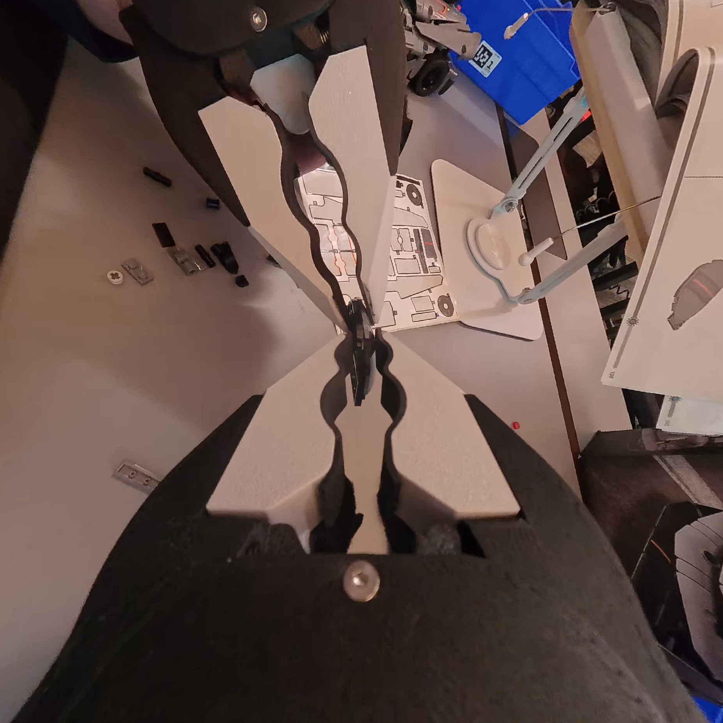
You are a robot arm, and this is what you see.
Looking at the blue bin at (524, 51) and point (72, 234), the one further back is the blue bin at (524, 51).
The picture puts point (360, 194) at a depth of 0.13 meters.
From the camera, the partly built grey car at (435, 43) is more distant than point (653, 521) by 0.07 meters.
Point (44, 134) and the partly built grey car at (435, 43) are 0.41 meters apart.
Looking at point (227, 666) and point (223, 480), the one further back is point (223, 480).
